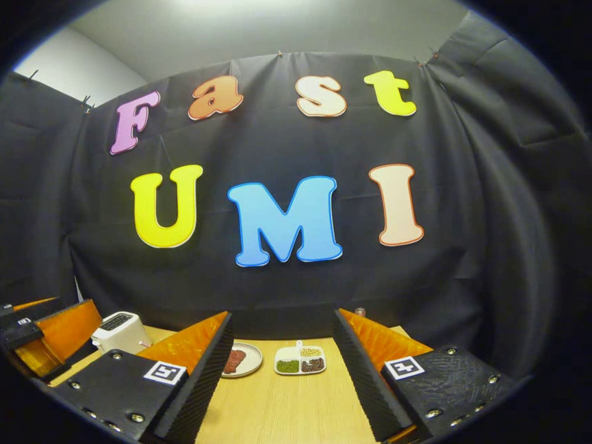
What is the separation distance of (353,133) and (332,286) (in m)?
0.60

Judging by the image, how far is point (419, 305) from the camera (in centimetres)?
67.9

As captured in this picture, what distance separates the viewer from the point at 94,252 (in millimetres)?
618

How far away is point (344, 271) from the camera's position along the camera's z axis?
0.69m

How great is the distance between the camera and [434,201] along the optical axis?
669 mm

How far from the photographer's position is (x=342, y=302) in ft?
2.27

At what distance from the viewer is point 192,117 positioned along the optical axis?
0.70 m

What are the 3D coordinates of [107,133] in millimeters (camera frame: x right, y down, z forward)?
(-899, -496, 675)

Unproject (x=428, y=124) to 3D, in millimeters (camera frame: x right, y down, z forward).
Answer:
(539, -438, 675)

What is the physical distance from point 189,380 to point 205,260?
0.69m

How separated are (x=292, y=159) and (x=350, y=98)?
1.226 ft

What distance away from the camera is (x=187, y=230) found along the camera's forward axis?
685 mm

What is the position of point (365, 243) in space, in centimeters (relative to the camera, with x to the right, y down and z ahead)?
(22.7, 7.8, 69.0)

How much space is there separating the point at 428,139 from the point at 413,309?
0.73m

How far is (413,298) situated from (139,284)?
105.0 cm

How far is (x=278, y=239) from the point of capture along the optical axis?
0.69 meters

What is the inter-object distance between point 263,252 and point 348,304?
1.180 feet

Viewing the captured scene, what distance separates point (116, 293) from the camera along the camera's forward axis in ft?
2.06
